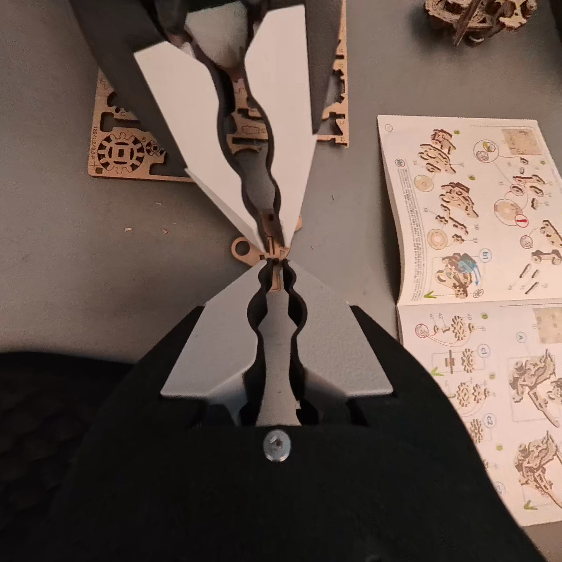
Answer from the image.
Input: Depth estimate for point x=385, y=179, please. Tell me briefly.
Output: I'd estimate 183 mm.
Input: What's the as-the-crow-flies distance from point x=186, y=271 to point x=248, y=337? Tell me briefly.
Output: About 100 mm.
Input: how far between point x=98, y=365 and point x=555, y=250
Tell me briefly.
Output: Approximately 320 mm.
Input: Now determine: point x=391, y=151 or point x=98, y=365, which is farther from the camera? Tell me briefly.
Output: It would be point x=391, y=151.
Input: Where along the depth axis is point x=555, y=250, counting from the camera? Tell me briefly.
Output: Point x=555, y=250 sits about 171 mm away.
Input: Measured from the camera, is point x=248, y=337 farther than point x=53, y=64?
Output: No
